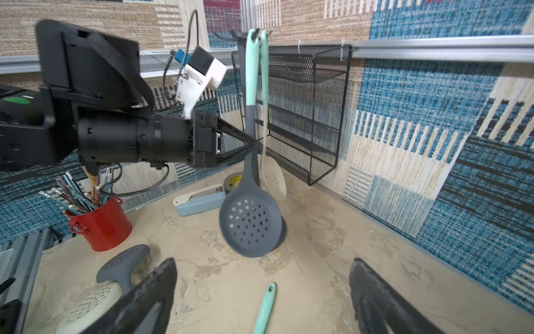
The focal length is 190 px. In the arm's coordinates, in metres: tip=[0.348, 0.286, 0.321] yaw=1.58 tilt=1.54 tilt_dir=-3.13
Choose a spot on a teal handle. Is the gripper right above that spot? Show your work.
Teal handle: at (264, 309)
Spot straight below the gripper: below the picture
Offset right in the picture ≈ -0.014 m
Offset up in the picture ≈ 0.124 m
Picture right, in the arm's axes = (cos(yaw), sin(yaw)) = (cos(1.58), sin(1.58)) = (-0.009, 1.000)
Picture up, in the arm's axes = (-sin(yaw), cos(yaw)) = (-1.000, -0.009)
Move = offset right × picture right + offset up × picture up = -0.014 × (-0.009, 1.000) + 0.124 × (-1.000, -0.009) = (-0.124, -0.015) m
New position = tip + move = (0.348, 0.286) + (-0.124, -0.015) = (0.224, 0.271) m
Length of the move = √((-0.124)² + (-0.015)²) = 0.125 m
Lined up (within 0.02 m)? 0.125 ≥ 0.02, so no
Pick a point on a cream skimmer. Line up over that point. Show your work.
Cream skimmer: at (272, 176)
Spot straight below the gripper: below the picture
Offset right in the picture ≈ 0.010 m
Offset up in the picture ≈ 0.287 m
Picture right, in the arm's axes = (cos(yaw), sin(yaw)) = (cos(1.58), sin(1.58)) = (-0.009, 1.000)
Picture up, in the arm's axes = (-sin(yaw), cos(yaw)) = (-1.000, -0.009)
Move = offset right × picture right + offset up × picture up = 0.010 × (-0.009, 1.000) + 0.287 × (-1.000, -0.009) = (-0.287, 0.007) m
New position = tip + move = (0.348, 0.286) + (-0.287, 0.007) = (0.061, 0.293) m
Length of the move = √((-0.287)² + 0.007²) = 0.287 m
Already lined up (within 0.02 m)? 0.287 ≥ 0.02, so no
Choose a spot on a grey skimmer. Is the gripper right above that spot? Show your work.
Grey skimmer: at (250, 222)
Spot straight below the gripper: below the picture
Offset right in the picture ≈ -0.034 m
Offset up in the picture ≈ 0.186 m
Picture right, in the arm's axes = (cos(yaw), sin(yaw)) = (cos(1.58), sin(1.58)) = (-0.009, 1.000)
Picture up, in the arm's axes = (-sin(yaw), cos(yaw)) = (-1.000, -0.009)
Move = offset right × picture right + offset up × picture up = -0.034 × (-0.009, 1.000) + 0.186 × (-1.000, -0.009) = (-0.186, -0.036) m
New position = tip + move = (0.348, 0.286) + (-0.186, -0.036) = (0.162, 0.250) m
Length of the move = √((-0.186)² + (-0.036)²) = 0.189 m
Lined up (within 0.02 m)? 0.189 ≥ 0.02, so no
